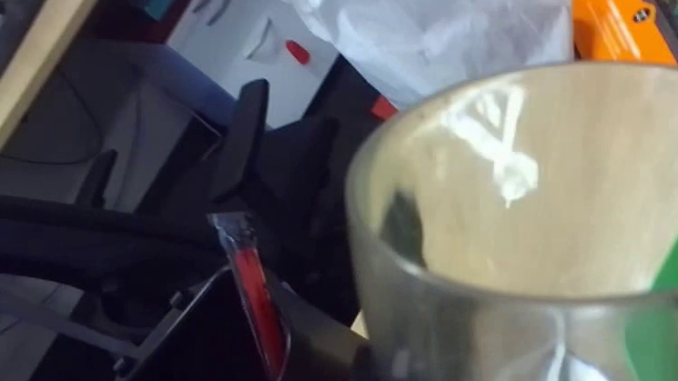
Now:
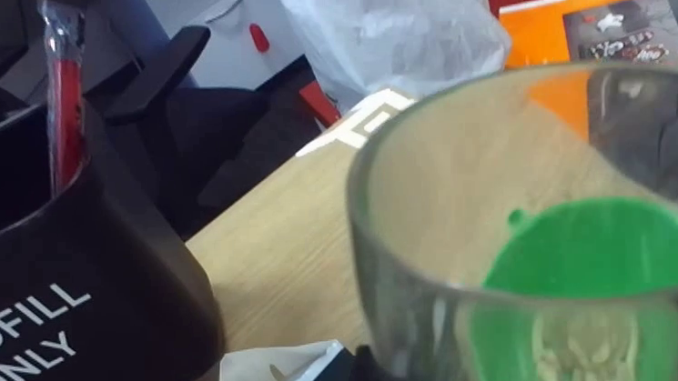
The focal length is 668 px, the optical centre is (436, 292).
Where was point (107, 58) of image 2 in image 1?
[173, 122]
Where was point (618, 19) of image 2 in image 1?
out of view
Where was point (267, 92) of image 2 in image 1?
[322, 99]
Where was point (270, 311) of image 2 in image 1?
hidden
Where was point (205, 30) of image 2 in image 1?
[262, 81]
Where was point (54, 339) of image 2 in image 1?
out of view
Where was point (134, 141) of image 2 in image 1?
[240, 207]
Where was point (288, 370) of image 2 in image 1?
out of view
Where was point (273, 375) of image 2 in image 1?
out of view
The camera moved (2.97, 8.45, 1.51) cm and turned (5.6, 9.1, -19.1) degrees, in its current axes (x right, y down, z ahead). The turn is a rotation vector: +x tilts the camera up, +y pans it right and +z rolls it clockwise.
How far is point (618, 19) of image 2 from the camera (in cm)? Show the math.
In image 1: out of view, so can't triangulate
Estimated depth ≈ 82.8 cm
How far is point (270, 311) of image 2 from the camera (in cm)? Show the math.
In image 1: hidden, so can't triangulate
Estimated depth ≈ 47.5 cm
